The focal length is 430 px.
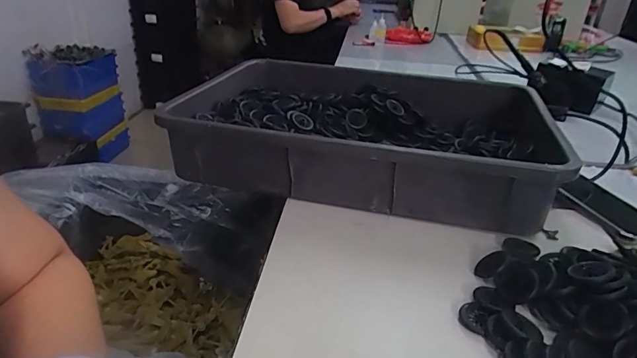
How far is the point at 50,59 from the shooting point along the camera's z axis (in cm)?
199.8

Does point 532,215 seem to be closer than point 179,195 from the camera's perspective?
Yes

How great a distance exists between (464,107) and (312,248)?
0.41 m

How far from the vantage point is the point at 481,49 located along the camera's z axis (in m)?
1.48

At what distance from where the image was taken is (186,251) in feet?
2.75

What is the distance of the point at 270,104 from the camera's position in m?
0.70

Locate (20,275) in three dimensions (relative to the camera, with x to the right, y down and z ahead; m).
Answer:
(-0.194, 0.063, 0.283)

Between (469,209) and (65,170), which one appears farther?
(65,170)

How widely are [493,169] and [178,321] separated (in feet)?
1.84

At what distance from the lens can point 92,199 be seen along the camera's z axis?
0.74 metres

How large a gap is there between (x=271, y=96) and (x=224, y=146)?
240mm

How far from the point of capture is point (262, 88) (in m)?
0.78

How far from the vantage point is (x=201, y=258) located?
0.84 m

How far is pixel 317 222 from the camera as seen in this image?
0.52 meters

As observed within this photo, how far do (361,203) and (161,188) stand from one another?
413mm

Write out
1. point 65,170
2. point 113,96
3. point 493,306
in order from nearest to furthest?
point 493,306, point 65,170, point 113,96

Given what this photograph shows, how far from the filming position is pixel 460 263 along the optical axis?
0.46 meters

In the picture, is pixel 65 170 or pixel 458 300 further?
pixel 65 170

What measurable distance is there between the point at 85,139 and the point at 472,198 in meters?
2.08

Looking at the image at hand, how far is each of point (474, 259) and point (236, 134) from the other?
30.6 centimetres

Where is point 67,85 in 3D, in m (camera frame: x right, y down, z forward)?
(-1.167, -0.435, 2.022)

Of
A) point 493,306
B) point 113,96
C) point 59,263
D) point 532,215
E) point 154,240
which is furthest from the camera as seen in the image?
point 113,96

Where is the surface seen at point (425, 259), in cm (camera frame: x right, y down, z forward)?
(11.6, 8.7, 47.0)
